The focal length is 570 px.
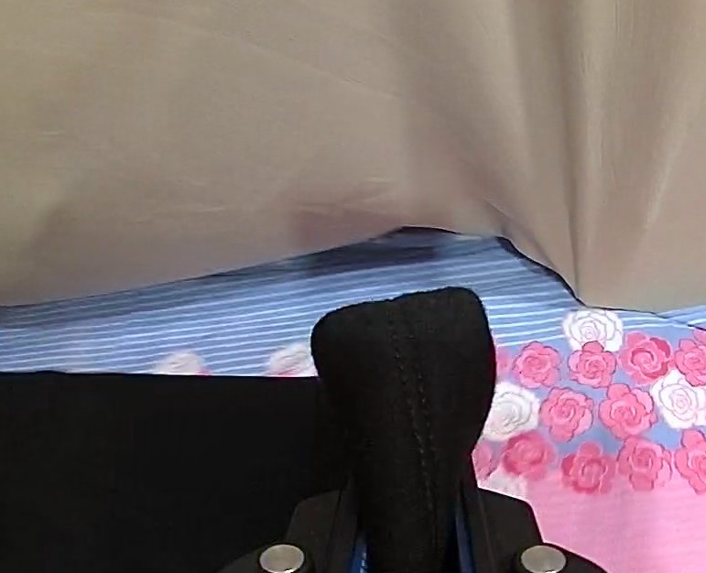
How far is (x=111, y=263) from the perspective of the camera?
35.0 centimetres

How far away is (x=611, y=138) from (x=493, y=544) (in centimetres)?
16.6

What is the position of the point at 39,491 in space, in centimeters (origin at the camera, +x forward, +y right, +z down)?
(31.3, -21.3, 13.1)

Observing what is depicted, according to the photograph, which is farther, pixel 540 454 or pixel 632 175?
pixel 540 454

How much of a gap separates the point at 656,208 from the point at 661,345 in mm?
111

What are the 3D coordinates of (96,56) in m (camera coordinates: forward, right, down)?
(0.219, -0.118, -0.104)

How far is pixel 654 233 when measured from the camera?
0.778 feet

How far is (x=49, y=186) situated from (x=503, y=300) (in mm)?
284

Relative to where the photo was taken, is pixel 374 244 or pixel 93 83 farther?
pixel 374 244

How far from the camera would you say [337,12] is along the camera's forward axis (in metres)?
0.18

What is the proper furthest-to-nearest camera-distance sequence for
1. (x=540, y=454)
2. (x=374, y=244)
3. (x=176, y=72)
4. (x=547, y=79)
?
(x=374, y=244)
(x=540, y=454)
(x=176, y=72)
(x=547, y=79)

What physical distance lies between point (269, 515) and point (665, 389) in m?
0.23

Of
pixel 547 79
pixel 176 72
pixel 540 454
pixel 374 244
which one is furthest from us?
pixel 374 244

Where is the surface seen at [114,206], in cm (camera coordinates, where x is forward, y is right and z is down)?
(30.2, -13.8, -4.7)

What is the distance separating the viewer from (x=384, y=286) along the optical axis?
1.193ft

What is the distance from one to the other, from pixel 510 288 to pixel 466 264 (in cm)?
3.5

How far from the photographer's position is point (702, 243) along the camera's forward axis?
240mm

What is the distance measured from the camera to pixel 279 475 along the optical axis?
28.9 cm

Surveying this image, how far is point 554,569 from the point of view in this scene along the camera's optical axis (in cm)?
7.1

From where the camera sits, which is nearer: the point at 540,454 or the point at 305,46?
the point at 305,46

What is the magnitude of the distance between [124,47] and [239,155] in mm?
77

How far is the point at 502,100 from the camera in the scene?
192mm

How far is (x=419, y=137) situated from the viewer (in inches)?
9.10
